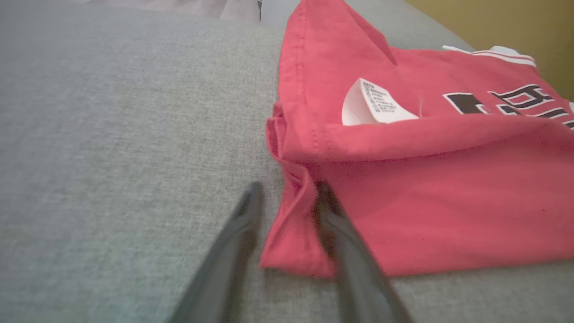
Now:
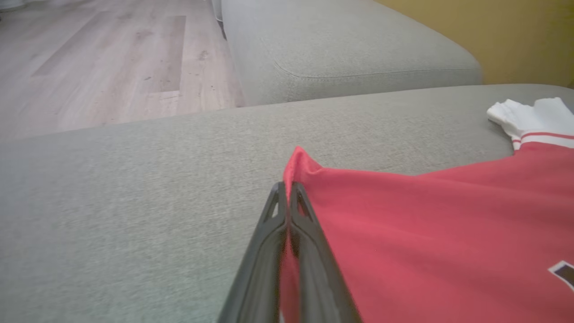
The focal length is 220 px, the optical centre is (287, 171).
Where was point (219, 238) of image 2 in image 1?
[172, 52]
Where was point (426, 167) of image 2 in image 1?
hidden
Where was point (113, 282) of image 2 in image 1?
[67, 47]
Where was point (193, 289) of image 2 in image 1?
[133, 66]
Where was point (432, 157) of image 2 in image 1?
hidden
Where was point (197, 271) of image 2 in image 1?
[142, 60]
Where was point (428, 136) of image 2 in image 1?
hidden
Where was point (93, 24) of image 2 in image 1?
out of view
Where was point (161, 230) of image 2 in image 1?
[124, 35]
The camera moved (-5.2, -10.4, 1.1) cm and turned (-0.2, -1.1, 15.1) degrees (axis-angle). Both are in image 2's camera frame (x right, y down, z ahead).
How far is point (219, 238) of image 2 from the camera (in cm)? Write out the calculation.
Same point in image 1: (172, 52)
Lens distortion: small
With the camera's turn undone = (172, 52) rotated by (0.2, 1.1, -15.1) degrees = (150, 86)
Parallax in y = 86 - 238 = -152 px
Pixels from centre = 86 - 171 = -85 px
Depth = (focal length * move down - pixels from centre * move ahead) / parallax = (220 * (-10.4) - (-85) * 1.1) / (-152) = (-2288 - (-93.5)) / (-152) = -2194.5 / (-152) = 14.4 cm
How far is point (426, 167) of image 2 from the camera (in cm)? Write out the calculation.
Same point in image 1: hidden, so can't triangulate
Depth by eye: about 19.0 cm
